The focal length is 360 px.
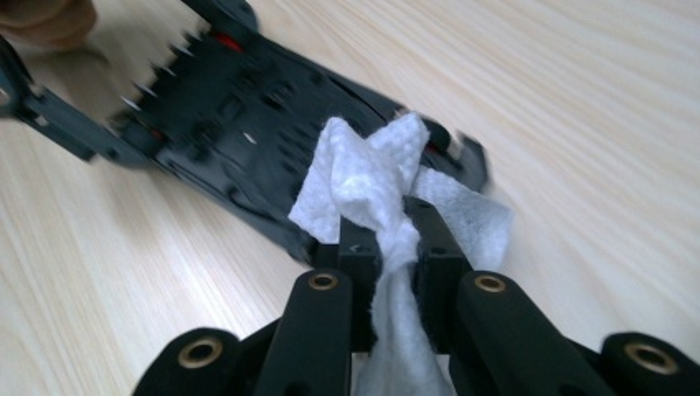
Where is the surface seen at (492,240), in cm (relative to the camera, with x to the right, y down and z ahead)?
(4.0, 1.2, 10.1)

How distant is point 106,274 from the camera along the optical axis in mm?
148

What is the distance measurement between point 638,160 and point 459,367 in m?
0.134

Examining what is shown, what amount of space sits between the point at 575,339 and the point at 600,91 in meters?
0.113

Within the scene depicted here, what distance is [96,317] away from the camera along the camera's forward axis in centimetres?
13.9

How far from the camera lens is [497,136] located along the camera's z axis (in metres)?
0.159

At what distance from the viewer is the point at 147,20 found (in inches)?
9.00

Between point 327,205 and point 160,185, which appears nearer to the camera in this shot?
point 327,205

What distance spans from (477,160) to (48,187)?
0.196m

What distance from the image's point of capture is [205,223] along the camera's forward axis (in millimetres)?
154

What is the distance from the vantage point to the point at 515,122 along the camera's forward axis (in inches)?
6.32

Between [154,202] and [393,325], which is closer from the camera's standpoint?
[393,325]

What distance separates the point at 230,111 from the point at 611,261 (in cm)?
15.0

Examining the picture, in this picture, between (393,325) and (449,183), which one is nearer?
(393,325)

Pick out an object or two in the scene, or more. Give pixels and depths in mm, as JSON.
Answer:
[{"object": "crumpled white wipe", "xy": [372, 177], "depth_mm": 86}, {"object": "car", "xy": [238, 106], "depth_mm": 136}]

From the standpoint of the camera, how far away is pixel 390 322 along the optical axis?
0.076 metres

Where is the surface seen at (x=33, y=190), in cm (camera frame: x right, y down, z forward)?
(-15.3, -0.3, 17.3)

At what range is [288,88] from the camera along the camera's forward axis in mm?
139
